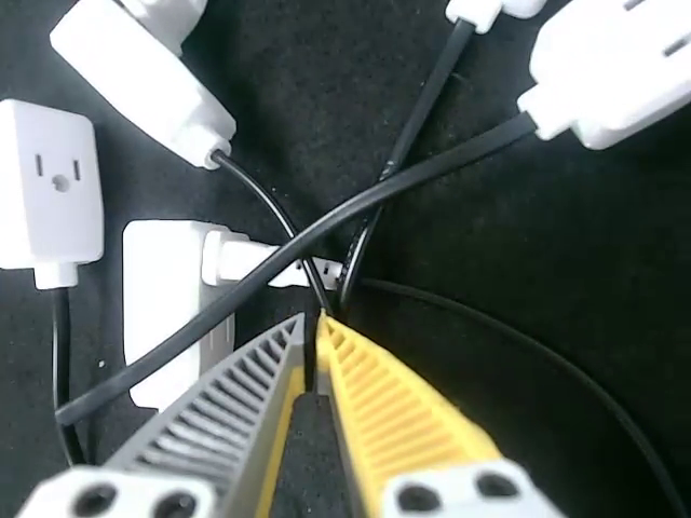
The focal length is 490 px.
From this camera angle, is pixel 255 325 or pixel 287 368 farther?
pixel 255 325

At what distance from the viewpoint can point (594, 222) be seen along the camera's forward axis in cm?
11.9

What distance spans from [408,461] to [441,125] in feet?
0.278

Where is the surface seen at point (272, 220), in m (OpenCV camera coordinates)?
(-0.018, -0.009, 0.145)

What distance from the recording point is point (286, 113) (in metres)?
0.143

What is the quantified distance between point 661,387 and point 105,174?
170mm

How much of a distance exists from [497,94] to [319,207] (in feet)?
0.181

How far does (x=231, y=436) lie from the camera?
0.084 metres

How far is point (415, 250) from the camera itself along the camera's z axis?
0.132 meters

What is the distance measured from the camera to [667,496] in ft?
0.369

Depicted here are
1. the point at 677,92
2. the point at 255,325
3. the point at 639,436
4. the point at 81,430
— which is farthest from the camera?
the point at 81,430

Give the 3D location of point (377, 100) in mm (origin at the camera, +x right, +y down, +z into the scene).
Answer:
(12, -42, 134)

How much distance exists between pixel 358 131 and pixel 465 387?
0.074 metres

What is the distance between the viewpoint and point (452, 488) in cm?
7.0

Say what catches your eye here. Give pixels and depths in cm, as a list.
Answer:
- white block (163,313): 12.0 cm
- outlet socket (48,189): 14.6 cm
- larger outlet block (609,64): 9.5 cm
- plug (239,259): 12.5 cm

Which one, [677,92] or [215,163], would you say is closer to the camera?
[677,92]

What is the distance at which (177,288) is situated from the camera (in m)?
0.120

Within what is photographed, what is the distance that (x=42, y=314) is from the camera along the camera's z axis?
174mm
